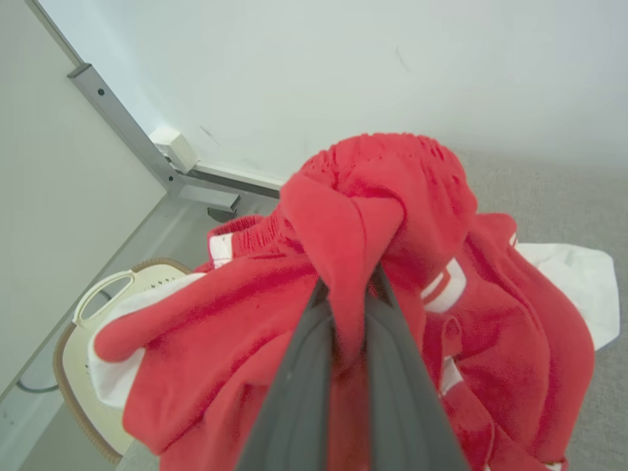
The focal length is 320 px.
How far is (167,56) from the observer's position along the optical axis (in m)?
0.59

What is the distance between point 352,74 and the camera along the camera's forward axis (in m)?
0.45

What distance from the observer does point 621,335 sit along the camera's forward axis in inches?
6.30

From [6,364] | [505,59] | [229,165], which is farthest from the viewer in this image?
[229,165]

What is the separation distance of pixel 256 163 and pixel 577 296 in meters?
0.65

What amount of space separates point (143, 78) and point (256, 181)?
294 millimetres

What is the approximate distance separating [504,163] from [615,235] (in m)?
0.11

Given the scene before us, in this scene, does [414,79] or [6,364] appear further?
[6,364]

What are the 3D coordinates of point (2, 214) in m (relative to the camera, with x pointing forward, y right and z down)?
(0.542, -0.501, -0.033)

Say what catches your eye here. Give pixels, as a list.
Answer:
- cream basket (81,367)
- garment (398,196)

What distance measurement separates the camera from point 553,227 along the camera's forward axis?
0.706 feet

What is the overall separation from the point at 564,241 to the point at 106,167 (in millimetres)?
751

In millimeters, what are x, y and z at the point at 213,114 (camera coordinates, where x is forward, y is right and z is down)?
(656, -195, -239)

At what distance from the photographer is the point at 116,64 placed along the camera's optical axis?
67.6 centimetres

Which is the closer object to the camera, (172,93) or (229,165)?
(172,93)

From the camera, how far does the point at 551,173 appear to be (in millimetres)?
253

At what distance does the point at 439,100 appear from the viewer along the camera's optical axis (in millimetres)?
414

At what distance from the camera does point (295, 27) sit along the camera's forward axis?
1.440ft
